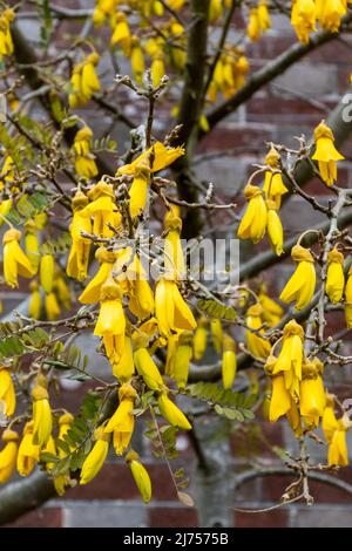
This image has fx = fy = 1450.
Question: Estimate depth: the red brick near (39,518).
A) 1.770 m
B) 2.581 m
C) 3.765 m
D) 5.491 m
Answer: C

